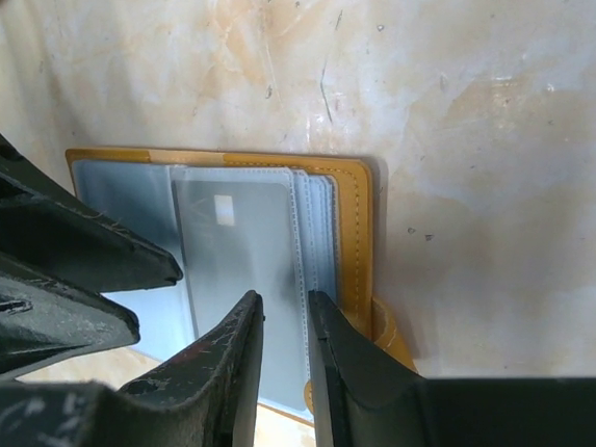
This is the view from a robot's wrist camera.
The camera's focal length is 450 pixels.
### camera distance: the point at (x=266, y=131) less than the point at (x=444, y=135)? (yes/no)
No

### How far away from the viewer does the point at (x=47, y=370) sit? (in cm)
32.6 cm

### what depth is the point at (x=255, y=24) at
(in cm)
14.5 cm

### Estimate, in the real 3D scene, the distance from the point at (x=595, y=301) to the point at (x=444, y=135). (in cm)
5.6 cm

